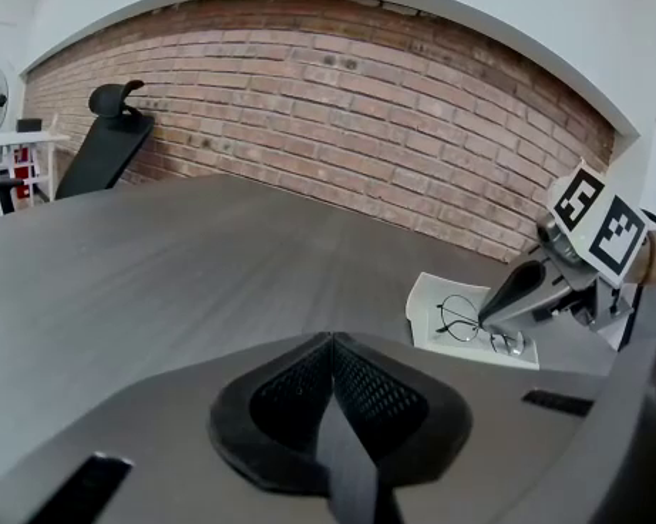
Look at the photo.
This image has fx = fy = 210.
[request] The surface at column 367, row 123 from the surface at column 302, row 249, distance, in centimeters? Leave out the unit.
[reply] 47.4
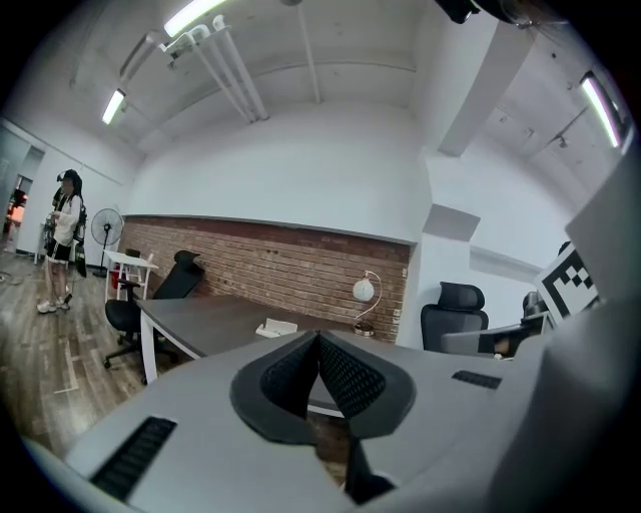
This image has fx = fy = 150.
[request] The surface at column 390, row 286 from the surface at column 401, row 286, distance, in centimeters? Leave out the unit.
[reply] 8.8
